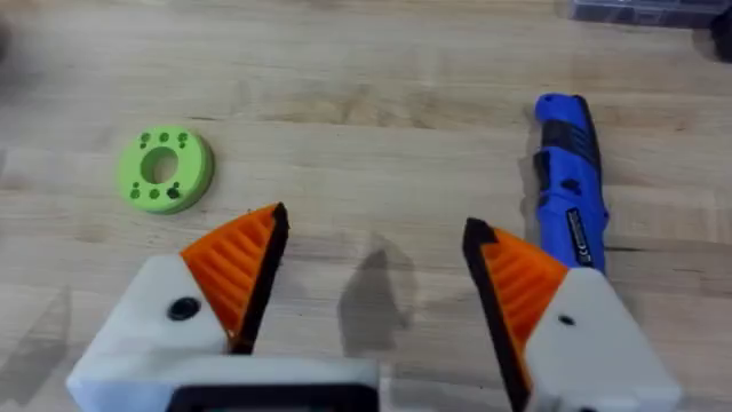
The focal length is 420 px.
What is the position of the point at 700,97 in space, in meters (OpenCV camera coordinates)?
(0.304, -0.094, 0.385)

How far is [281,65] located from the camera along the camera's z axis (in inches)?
17.20

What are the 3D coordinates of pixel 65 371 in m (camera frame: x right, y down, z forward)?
(-0.274, 0.154, 0.375)

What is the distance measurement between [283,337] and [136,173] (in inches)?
8.20

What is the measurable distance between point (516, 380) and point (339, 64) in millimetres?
358

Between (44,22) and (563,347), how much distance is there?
616 mm

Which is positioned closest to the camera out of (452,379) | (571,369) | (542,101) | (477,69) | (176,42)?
(571,369)

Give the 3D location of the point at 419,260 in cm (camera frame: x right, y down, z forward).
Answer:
(4.3, 5.4, 37.0)

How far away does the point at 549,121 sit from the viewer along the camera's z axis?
0.364m

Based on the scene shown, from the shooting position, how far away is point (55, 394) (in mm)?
370

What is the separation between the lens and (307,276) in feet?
1.235

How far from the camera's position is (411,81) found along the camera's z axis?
0.417 m

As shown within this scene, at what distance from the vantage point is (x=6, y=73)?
1.541ft

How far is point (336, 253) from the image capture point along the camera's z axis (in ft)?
1.244

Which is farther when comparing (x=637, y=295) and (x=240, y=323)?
(x=637, y=295)

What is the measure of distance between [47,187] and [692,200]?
612mm

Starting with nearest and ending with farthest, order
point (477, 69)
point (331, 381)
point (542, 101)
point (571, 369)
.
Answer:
point (331, 381), point (571, 369), point (542, 101), point (477, 69)

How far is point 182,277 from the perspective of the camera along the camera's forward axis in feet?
0.502

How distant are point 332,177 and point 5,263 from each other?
331 millimetres

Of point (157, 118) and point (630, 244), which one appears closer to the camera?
point (630, 244)

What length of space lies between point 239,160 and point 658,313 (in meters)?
0.393

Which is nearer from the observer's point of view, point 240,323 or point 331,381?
point 331,381

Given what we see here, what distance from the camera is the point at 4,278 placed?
0.404m
